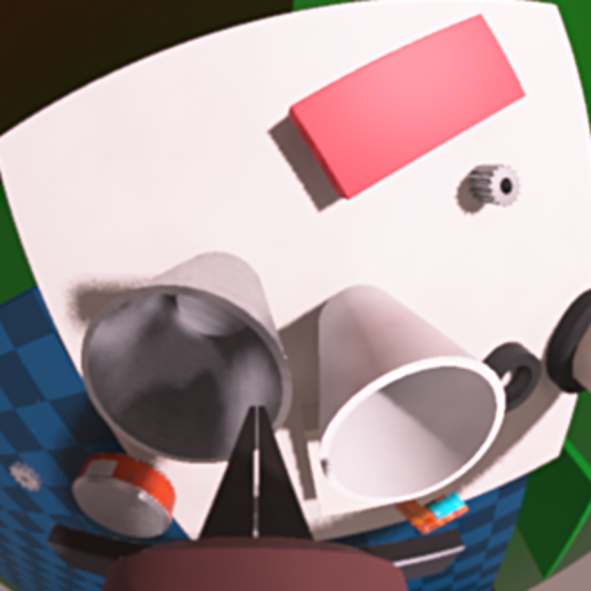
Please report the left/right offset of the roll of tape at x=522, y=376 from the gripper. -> 19.4cm to the right.
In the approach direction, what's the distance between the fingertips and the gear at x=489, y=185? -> Close to 7.0cm.
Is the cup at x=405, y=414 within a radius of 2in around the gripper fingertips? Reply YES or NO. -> NO
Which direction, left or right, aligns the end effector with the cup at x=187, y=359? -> Left, no doubt.
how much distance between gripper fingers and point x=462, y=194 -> The fingertips are 16.2cm from point x=462, y=194.
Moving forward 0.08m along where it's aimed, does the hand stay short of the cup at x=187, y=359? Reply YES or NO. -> NO
